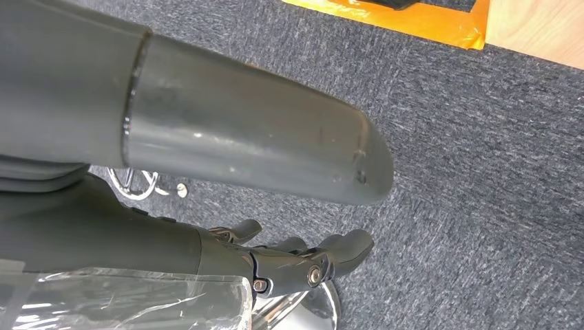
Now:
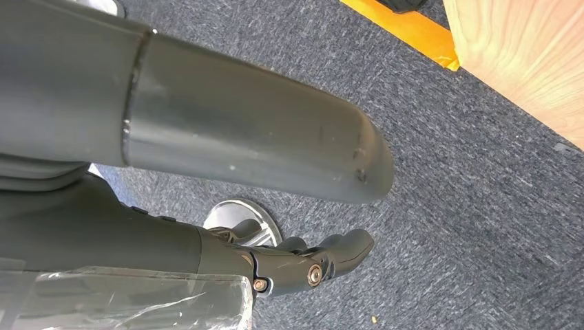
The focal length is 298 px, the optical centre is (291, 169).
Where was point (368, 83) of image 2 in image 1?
[387, 88]
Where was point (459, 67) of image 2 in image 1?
[485, 44]
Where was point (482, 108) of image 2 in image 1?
[526, 80]
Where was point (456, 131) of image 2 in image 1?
[502, 112]
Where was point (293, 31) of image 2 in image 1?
[292, 58]
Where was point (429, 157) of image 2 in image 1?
[479, 148]
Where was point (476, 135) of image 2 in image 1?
[528, 110]
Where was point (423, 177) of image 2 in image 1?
[479, 171]
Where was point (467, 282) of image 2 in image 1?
[575, 283]
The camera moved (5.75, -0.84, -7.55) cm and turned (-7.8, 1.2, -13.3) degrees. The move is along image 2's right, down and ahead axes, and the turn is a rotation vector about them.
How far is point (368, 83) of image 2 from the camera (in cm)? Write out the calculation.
Same point in image 1: (387, 88)
Lens distortion: small
With the camera's turn undone = (387, 88) rotated by (7.8, -1.2, 13.3) degrees = (405, 69)
Parallax in x = 405 - 368 = 37 px
Pixels from centre = 405 - 291 = 114 px
Depth = (focal length · move right - pixels from centre · move ahead) / parallax = (298 · 5.75 - 114 · (-7.55)) / 37 = (1713.5 - (-860.7)) / 37 = 2574.2 / 37 = 69.6 cm
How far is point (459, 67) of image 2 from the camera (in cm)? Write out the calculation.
Same point in image 1: (485, 44)
Lens distortion: small
With the camera's turn undone = (485, 44) rotated by (7.8, -1.2, 13.3) degrees = (516, 47)
Parallax in x = 516 - 459 = 57 px
Pixels from centre = 516 - 291 = 225 px
Depth = (focal length · move right - pixels from centre · move ahead) / parallax = (298 · 5.75 - 225 · (-7.55)) / 57 = (1713.5 - (-1698.75)) / 57 = 3412.25 / 57 = 59.9 cm
